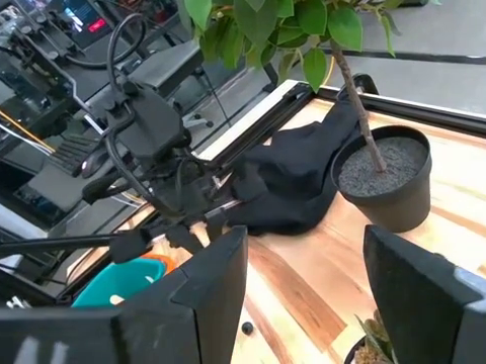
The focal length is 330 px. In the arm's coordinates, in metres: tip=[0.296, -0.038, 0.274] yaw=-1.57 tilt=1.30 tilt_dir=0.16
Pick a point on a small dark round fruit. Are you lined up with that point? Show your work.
Small dark round fruit: pixel (246, 328)
Going straight down, the gripper lands: below the image
Offset right in the image ≈ -0.217 m
Offset up in the image ≈ 0.148 m
Image right, in the arm's axes = (cos(yaw), sin(yaw)) = (cos(-1.57), sin(-1.57)) = (0.001, -1.000)
Image up, in the arm's axes = (-sin(yaw), cos(yaw)) = (1.000, 0.001)
Move = offset right * image right + offset up * image up = -0.217 * (0.001, -1.000) + 0.148 * (1.000, 0.001) = (0.148, 0.217) m
Target = tip + move = (0.296, -0.038) + (0.148, 0.217) = (0.444, 0.179) m
Length of the move = sqrt(0.148^2 + 0.217^2) = 0.263 m
Lined up (within 0.02 m)? 0.263 >= 0.02, so no
